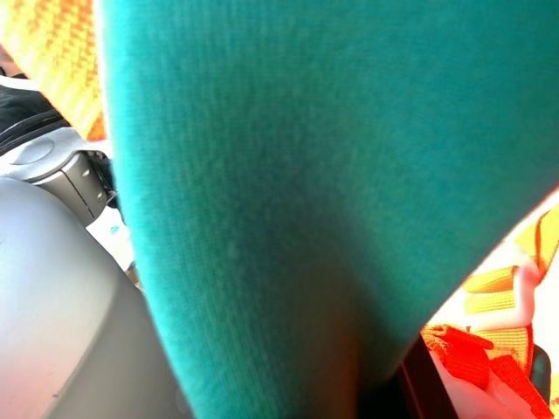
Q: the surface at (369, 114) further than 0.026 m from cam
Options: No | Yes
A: Yes
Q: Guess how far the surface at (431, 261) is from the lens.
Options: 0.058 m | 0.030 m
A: 0.058 m
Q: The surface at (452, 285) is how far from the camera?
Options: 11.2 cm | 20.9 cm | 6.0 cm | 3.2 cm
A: 6.0 cm
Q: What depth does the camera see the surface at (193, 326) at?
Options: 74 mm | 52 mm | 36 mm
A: 52 mm
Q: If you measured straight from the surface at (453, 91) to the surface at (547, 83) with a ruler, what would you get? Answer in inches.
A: 0.5 in
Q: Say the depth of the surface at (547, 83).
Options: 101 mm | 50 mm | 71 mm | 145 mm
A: 50 mm
